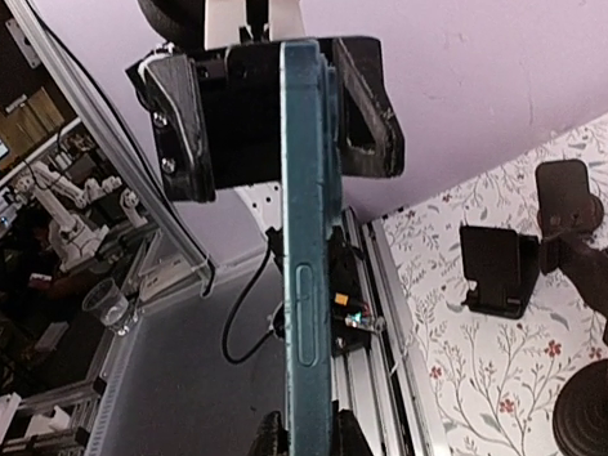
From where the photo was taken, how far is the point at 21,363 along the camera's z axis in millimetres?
2767

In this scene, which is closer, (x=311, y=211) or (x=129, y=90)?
(x=311, y=211)

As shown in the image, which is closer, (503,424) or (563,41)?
(503,424)

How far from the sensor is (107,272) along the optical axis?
1190 millimetres

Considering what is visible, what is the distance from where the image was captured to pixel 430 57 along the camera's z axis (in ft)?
2.103

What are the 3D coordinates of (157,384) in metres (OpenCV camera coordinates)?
(-0.233, 0.253, 0.650)

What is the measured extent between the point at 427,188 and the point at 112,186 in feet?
2.819

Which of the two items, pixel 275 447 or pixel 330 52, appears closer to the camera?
pixel 275 447

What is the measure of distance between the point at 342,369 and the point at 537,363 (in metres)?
0.229

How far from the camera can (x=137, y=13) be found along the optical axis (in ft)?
1.921

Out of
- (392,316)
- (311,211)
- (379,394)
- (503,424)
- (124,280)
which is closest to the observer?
(311,211)

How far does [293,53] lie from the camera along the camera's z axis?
76 mm

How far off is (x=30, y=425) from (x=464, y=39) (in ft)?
3.561

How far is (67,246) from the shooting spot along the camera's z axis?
1.225 m

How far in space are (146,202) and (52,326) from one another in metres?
2.992

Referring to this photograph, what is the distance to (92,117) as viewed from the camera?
65.2 centimetres

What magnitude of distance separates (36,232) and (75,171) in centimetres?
325.4

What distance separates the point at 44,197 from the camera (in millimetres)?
1147

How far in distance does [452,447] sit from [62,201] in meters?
1.242

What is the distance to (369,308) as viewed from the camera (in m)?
0.570

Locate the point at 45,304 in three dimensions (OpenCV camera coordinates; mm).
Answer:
(-2172, 671, 3237)

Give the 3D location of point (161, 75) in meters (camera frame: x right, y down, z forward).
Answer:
(-0.057, -0.061, 0.163)

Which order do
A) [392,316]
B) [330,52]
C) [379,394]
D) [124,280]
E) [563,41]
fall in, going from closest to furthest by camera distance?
[330,52], [379,394], [392,316], [563,41], [124,280]
